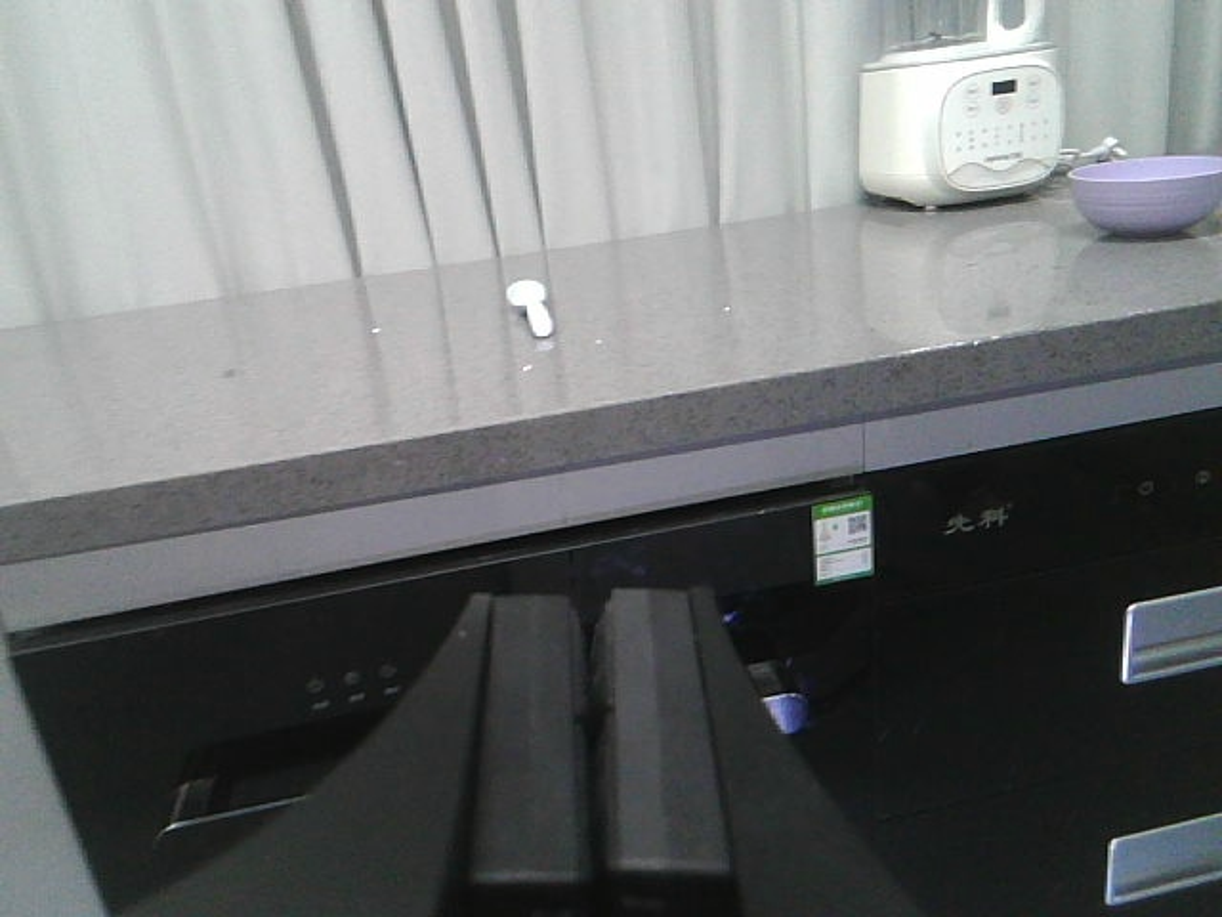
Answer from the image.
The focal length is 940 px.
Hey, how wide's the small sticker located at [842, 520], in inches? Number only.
1.7

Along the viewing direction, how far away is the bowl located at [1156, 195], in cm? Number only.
82.1

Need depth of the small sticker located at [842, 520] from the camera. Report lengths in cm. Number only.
69.1

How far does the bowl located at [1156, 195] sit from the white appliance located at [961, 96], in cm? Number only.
30.0

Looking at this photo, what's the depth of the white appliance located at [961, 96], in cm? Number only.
106.0

